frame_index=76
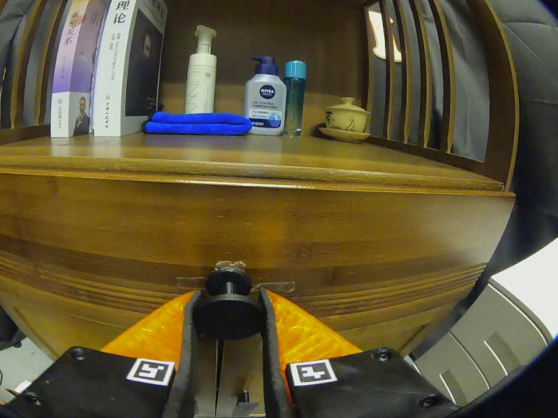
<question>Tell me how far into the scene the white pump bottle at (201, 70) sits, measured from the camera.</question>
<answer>310 mm</answer>
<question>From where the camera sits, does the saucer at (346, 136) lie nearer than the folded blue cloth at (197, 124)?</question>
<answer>no</answer>
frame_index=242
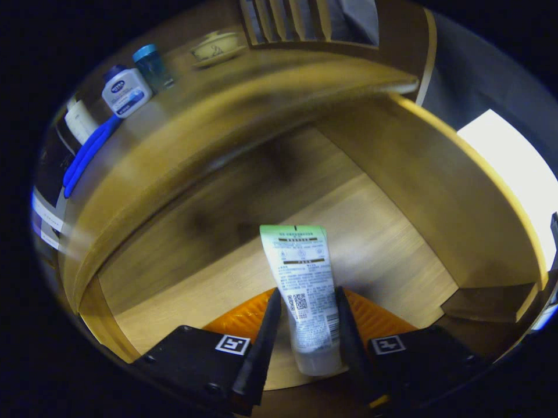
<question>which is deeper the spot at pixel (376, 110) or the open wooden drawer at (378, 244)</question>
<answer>the open wooden drawer at (378, 244)</answer>
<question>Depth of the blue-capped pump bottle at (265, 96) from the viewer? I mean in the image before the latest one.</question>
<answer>337 mm</answer>
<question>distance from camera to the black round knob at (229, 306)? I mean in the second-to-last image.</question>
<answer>121 mm</answer>
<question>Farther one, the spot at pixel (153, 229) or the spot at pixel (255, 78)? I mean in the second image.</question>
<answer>the spot at pixel (153, 229)</answer>
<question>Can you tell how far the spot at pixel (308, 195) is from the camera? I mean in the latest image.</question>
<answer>172 mm</answer>
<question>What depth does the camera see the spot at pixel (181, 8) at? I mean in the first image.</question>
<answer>336 mm</answer>
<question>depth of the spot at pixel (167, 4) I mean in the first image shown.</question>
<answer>323 mm</answer>
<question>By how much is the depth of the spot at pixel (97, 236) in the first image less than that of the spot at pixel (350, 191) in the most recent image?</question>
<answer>31 mm</answer>
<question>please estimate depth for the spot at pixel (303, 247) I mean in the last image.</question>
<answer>122 mm</answer>
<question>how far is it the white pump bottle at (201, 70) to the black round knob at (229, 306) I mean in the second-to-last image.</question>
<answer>349 mm</answer>
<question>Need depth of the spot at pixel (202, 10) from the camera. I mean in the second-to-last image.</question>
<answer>351 mm</answer>
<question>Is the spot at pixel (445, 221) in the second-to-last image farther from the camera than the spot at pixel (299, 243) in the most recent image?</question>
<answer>yes</answer>
